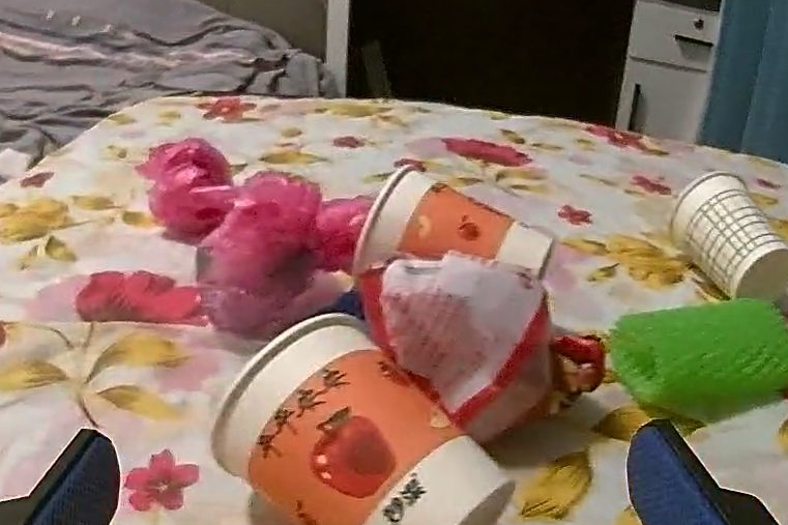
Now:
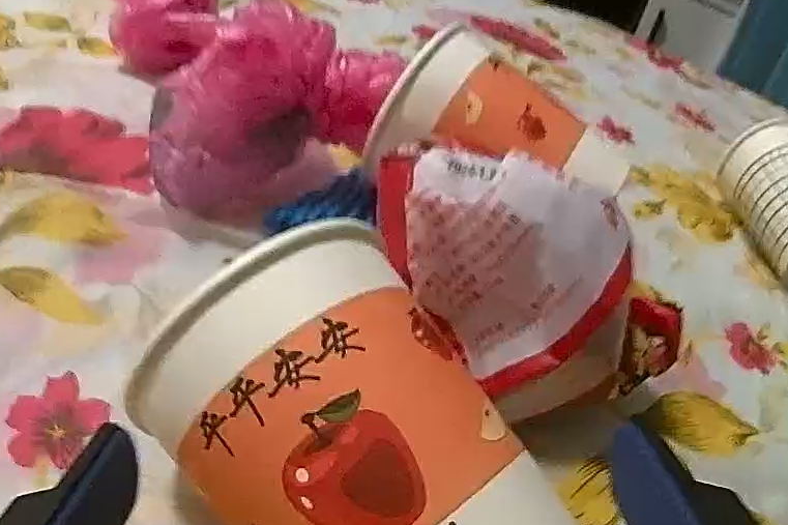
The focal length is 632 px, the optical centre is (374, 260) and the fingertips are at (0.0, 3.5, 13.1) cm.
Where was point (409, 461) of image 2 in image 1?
[382, 442]
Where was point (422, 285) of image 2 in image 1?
[403, 355]
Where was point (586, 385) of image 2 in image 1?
[529, 404]
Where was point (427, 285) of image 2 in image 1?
[406, 354]
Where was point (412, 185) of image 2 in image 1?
[382, 288]
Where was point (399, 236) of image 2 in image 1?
[380, 324]
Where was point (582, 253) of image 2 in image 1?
[503, 310]
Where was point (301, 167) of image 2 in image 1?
[313, 291]
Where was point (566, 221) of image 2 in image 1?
[488, 291]
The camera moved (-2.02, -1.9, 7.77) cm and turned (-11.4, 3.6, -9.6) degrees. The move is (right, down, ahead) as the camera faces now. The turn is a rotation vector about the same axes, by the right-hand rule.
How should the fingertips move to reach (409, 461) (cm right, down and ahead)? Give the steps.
In image 1: (382, 442)
Lens distortion: small
Corrected for the turn = (382, 442) rotated by (11.4, -3.6, 9.6) degrees = (324, 308)
Shift in y = 308 - 461 = -153 px
Pixels from centre = 308 - 260 = 48 px
Depth = (focal length × move down - pixels from centre × move ahead) / shift = (632 × (-1.9) - 48 × 7.77) / (-153) = (-1200.8 - 372.96) / (-153) = -1573.76 / (-153) = 10.3 cm
Right of the camera = (x - centre x) × depth / focal length = (409 - 374) × 10.3 / 632 = 0.6 cm
Down from the camera = (y - centre y) × depth / focal length = (461 - 260) × 10.3 / 632 = 3.3 cm
From the fingertips = (right, down, depth) - fingertips = (0.6, 3.3, 10.3) - (0.0, 3.5, 13.1) = (0.6, -0.2, -2.8) cm
Is that point where the fingertips would close? maybe
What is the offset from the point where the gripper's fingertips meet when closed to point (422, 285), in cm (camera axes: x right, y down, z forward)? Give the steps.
In image 1: (403, 355)
Lens distortion: small
Corrected for the turn = (403, 355) rotated by (11.4, -3.6, 9.6) degrees = (358, 229)
Shift in x = 358 - 422 = -64 px
Pixels from centre = 358 - 374 = -16 px
Depth = (focal length × move right - pixels from centre × move ahead) / shift = (632 × (-2.02) - (-16) × 7.77) / (-64) = (-1276.64 - (-124.32)) / (-64) = -1152.32 / (-64) = 18.0 cm
Right of the camera = (x - centre x) × depth / focal length = (422 - 374) × 18.0 / 632 = 1.4 cm
Down from the camera = (y - centre y) × depth / focal length = (285 - 260) × 18.0 / 632 = 0.7 cm
From the fingertips = (right, down, depth) - fingertips = (1.4, 0.7, 18.0) - (0.0, 3.5, 13.1) = (1.4, -2.8, 4.9) cm
Is that point where the fingertips would close? no
